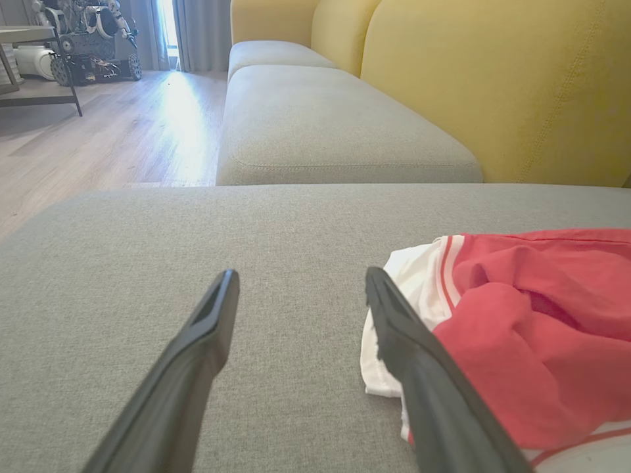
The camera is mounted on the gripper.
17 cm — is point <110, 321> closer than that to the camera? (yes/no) no
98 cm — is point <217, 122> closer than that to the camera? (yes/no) no
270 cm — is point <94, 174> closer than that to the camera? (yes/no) yes
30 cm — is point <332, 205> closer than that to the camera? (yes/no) no
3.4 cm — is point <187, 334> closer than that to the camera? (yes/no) no
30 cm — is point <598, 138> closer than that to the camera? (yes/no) no
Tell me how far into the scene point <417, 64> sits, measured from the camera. 104.8 cm
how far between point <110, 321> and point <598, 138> 85.8 cm
